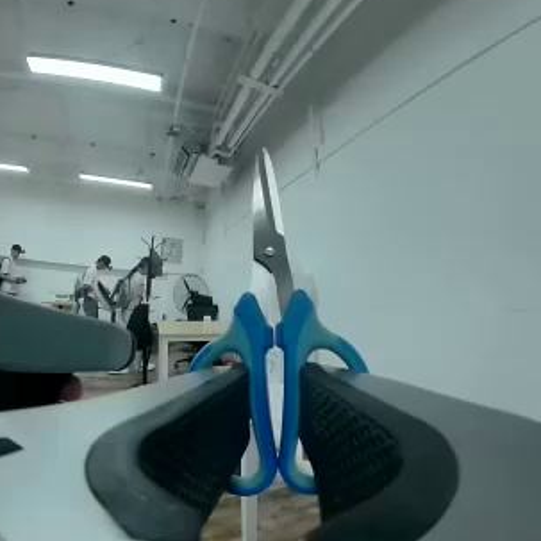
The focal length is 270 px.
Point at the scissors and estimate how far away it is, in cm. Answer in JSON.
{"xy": [299, 332], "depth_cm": 10.5}
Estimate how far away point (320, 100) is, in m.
2.163
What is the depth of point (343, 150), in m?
1.821
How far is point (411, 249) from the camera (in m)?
1.247
